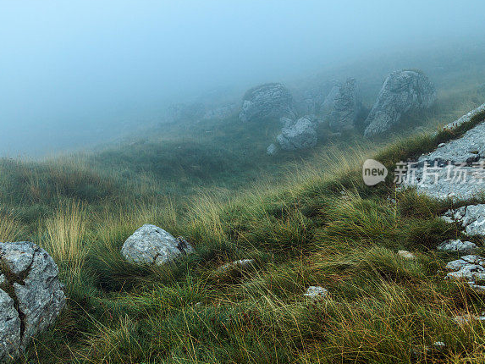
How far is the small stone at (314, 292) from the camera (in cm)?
301.6
